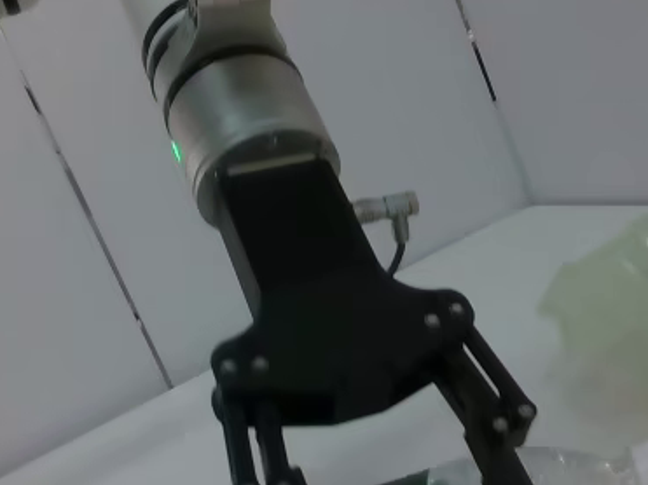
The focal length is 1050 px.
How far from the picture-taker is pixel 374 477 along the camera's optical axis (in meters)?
0.600

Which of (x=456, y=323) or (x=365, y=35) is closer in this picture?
(x=456, y=323)

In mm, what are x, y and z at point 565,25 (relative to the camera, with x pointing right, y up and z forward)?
(205, 185, 898)

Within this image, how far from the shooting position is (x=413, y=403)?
0.688 meters

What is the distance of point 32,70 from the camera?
3.079ft

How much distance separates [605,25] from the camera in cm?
85.2

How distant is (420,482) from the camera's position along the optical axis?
0.436 metres

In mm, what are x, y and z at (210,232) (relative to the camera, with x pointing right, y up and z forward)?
(-106, 9, 996)

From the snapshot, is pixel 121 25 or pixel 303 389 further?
pixel 121 25

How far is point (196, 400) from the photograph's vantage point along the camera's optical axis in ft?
2.940

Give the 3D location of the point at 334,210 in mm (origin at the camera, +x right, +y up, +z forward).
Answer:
(4, 12, 383)

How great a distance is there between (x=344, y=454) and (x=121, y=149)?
0.429 meters

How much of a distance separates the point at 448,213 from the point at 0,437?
1.546ft

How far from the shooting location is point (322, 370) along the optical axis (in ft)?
1.130

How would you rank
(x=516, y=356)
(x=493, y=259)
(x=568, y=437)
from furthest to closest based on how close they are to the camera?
(x=493, y=259) → (x=516, y=356) → (x=568, y=437)

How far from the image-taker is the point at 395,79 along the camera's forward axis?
1.033m

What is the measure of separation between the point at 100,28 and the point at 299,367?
0.675 meters

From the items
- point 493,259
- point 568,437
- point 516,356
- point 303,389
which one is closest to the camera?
point 303,389

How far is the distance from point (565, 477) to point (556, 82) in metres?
0.568

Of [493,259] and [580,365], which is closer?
[580,365]

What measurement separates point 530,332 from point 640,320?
0.113 m

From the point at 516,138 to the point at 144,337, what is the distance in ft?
1.351

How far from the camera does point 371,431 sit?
0.671 m
